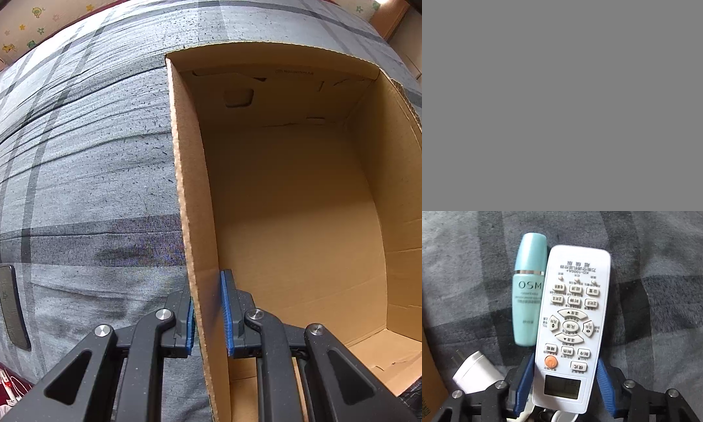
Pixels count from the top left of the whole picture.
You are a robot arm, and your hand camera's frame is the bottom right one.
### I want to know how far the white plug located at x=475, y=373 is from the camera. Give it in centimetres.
11.8 cm

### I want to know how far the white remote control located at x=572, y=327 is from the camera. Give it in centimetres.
10.6 cm

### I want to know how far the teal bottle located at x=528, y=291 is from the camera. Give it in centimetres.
10.8 cm

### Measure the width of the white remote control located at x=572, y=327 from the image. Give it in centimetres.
4.5 cm

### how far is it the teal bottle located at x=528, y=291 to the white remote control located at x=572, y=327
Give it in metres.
0.040 m

